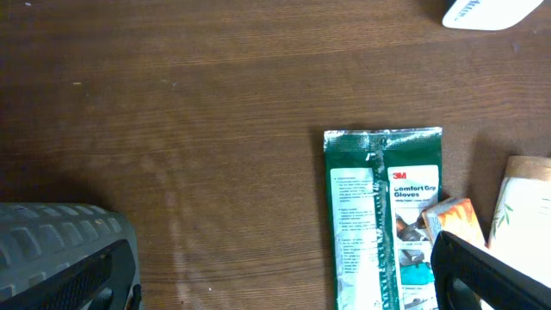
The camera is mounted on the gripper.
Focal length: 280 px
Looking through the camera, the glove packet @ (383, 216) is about 324 mm away.
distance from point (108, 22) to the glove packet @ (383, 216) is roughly 426 mm
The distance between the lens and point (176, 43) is 361 mm.
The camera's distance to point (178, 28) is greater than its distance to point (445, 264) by 284 mm.
